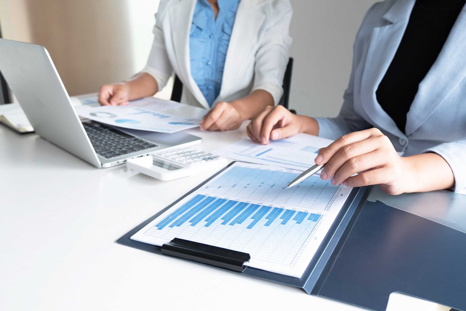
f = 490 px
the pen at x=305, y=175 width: 0.010 metres
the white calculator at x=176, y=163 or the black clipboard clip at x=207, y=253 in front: the black clipboard clip
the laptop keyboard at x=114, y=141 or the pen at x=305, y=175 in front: the pen
